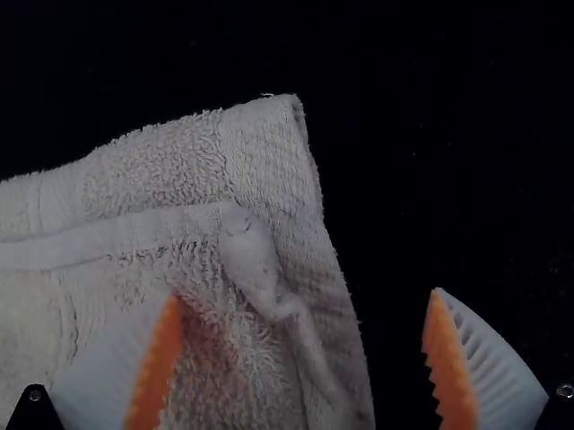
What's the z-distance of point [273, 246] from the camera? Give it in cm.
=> 11.6
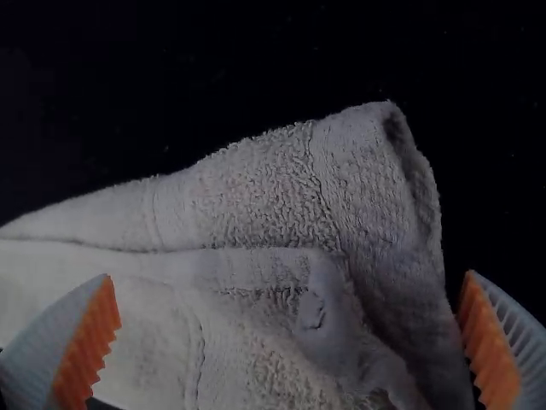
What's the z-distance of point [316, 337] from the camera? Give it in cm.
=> 10.5
